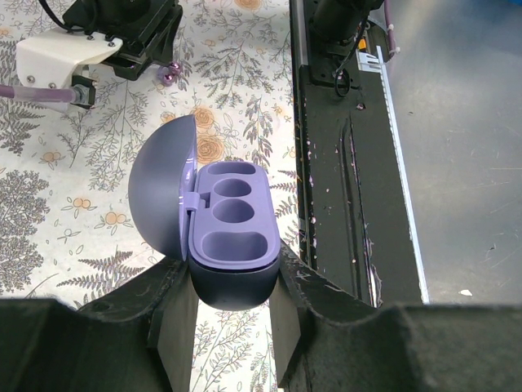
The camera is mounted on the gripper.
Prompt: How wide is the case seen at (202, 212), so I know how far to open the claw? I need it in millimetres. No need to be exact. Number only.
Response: 57

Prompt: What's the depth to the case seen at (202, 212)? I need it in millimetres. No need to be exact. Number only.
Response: 111

